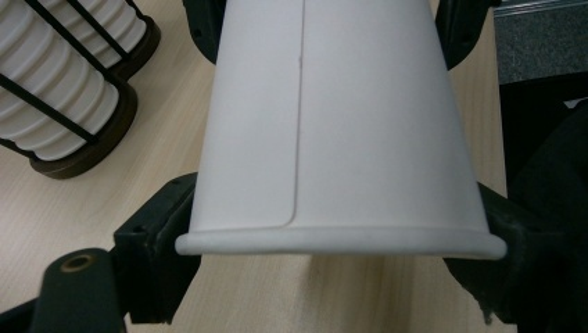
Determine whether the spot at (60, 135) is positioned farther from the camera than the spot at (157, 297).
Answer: yes
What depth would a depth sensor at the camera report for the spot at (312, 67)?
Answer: Estimated at 64 mm.
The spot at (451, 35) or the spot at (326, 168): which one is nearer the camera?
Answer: That's the spot at (326, 168).
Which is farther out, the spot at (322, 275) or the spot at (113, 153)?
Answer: That's the spot at (113, 153).
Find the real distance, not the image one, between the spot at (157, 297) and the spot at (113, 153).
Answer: It comes to 216 mm.
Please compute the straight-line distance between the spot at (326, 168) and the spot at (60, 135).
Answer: About 248 mm, straight-line.
